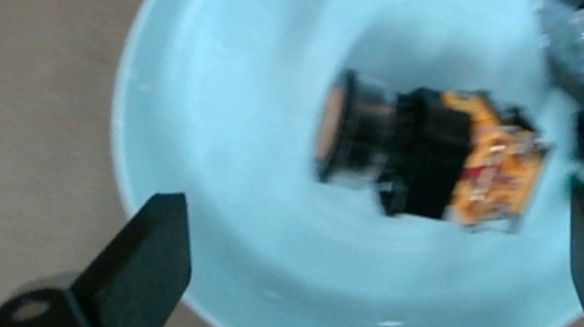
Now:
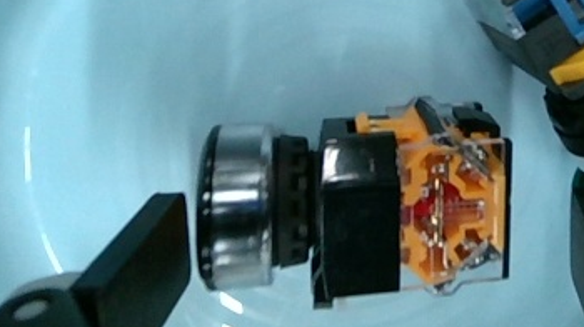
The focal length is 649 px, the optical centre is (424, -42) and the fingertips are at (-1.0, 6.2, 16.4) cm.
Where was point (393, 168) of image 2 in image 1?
[467, 138]
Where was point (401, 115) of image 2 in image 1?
[474, 101]
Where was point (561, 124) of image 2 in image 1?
[583, 144]
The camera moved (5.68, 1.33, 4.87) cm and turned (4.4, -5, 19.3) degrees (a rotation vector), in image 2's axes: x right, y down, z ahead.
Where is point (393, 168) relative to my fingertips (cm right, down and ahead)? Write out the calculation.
Match in image 1: (467, 138)
Lens distortion: small
Corrected for the turn = (467, 138) rotated by (-4.4, 5, -19.3) degrees = (593, 160)
Parallax in x = 593 - 393 = 200 px
Pixels from centre = 593 - 424 = 169 px
Depth = (focal length · move right - pixels from centre · move ahead) / parallax = (649 · 5.68 - 169 · 4.87) / 200 = (3686.32 - 823.03) / 200 = 2863.29 / 200 = 14.3 cm
Right of the camera = (x - centre x) · depth / focal length = (393 - 424) · 14.3 / 649 = -0.7 cm
Down from the camera = (y - centre y) · depth / focal length = (168 - (-42)) · 14.3 / 649 = 4.6 cm
Offset = (right, down, depth) - fingertips = (-0.7, 4.6, 14.3) - (-1.0, 6.2, 16.4) = (0.3, -1.6, -2.1) cm
Between the fingers? maybe
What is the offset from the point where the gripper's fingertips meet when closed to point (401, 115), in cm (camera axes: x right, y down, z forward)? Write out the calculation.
Match in image 1: (474, 101)
Lens distortion: small
Corrected for the turn = (474, 101) rotated by (-4.4, 5, -19.3) degrees = (587, 120)
Parallax in x = 587 - 401 = 186 px
Pixels from centre = 587 - 424 = 163 px
Depth = (focal length · move right - pixels from centre · move ahead) / parallax = (649 · 5.68 - 163 · 4.87) / 186 = (3686.32 - 793.81) / 186 = 2892.51 / 186 = 15.6 cm
Right of the camera = (x - centre x) · depth / focal length = (401 - 424) · 15.6 / 649 = -0.6 cm
Down from the camera = (y - centre y) · depth / focal length = (115 - (-42)) · 15.6 / 649 = 3.8 cm
Offset = (right, down, depth) - fingertips = (-0.6, 3.8, 15.6) - (-1.0, 6.2, 16.4) = (0.4, -2.4, -0.8) cm
Between the fingers? no
